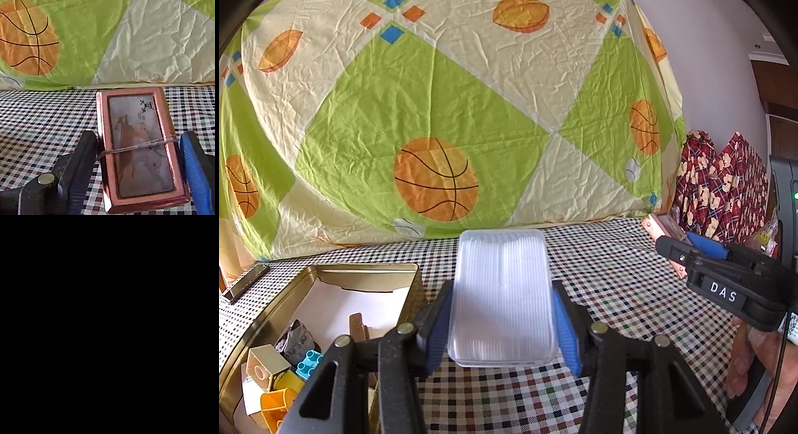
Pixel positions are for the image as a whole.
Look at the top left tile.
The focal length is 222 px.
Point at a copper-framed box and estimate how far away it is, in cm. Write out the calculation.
Location: (140, 153)
Edges: (101, 152), (177, 145)
Span in pixels = √((177 − 101)² + (152 − 145)²) = 76 px
Actual span ≈ 3.9 cm
Depth = focal length × actual span / span in pixels = 222 × 3.9 / 76 = 11.4 cm
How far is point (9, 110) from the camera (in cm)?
38.2
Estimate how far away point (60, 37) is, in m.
0.39
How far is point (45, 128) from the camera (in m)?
0.32
